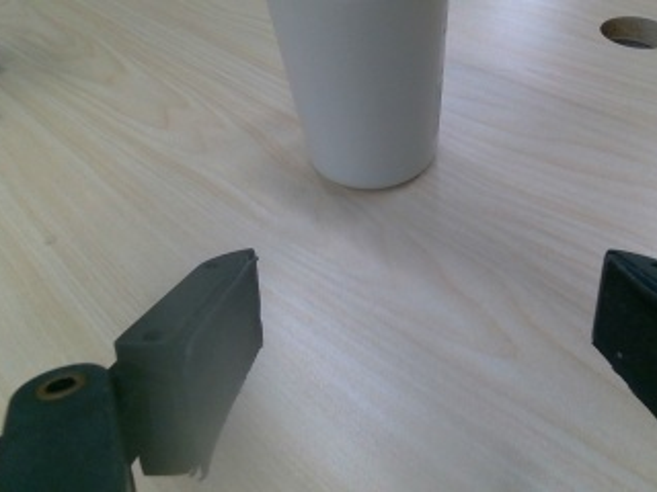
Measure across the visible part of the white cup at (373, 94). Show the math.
True span: about 6.4 cm
Endpoints: (294, 94), (440, 94)
Span in the image = 440 - 294 = 146 px
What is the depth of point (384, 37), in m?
0.16
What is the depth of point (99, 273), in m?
0.20
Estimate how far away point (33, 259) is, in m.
0.21
